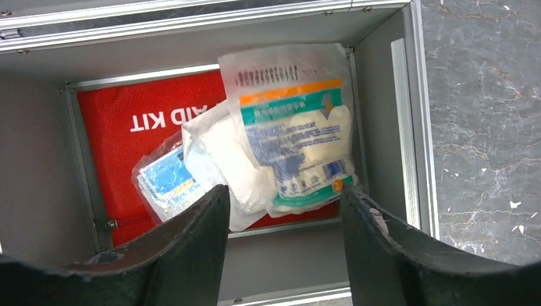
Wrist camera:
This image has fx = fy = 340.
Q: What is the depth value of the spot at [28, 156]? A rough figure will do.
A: ~23 cm
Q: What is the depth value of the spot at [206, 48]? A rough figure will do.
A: ~22 cm
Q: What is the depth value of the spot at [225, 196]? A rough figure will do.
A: ~13 cm
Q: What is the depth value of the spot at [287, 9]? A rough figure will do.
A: ~17 cm
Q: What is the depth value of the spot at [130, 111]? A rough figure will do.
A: ~27 cm
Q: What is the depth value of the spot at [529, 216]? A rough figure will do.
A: ~30 cm
